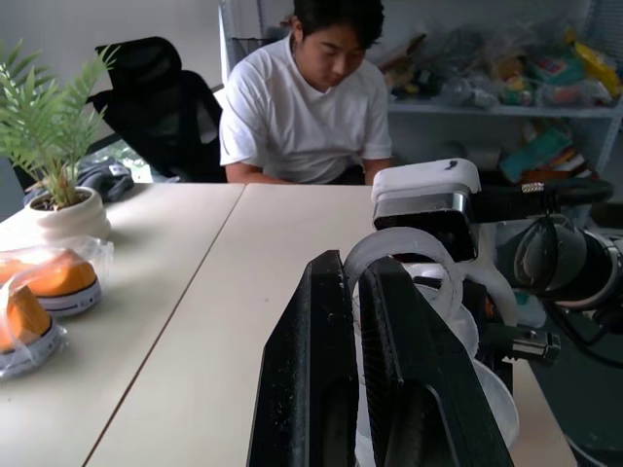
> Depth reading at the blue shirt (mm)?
There isn't a blue shirt in this view.
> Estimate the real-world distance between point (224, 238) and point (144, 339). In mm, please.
around 207 millimetres
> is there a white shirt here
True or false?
true
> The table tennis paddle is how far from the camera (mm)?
I can't tell, because I don't see any table tennis paddle.
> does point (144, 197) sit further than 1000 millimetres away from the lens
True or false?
false
